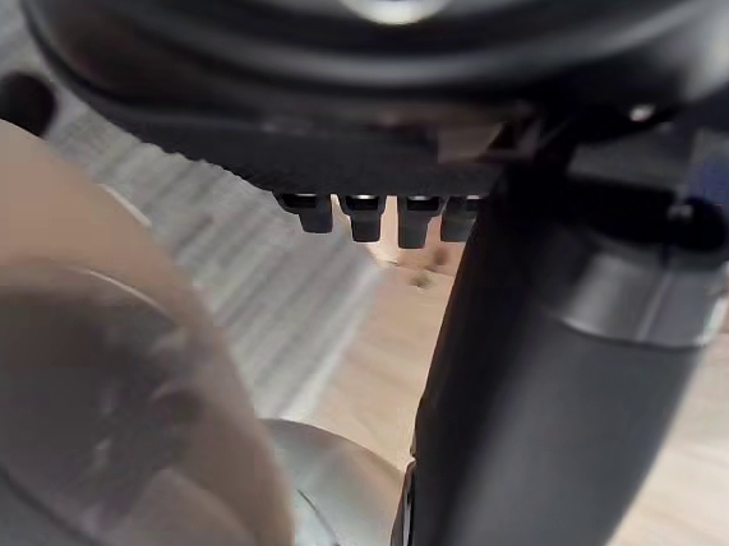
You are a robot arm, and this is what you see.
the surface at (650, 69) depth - 3.7 centimeters
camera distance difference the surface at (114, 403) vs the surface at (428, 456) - 2.1 centimeters
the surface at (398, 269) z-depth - 83.3 centimeters
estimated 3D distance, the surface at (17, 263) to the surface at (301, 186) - 7.6 centimeters
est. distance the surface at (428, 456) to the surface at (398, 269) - 78.0 centimeters
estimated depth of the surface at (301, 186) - 8.2 centimeters
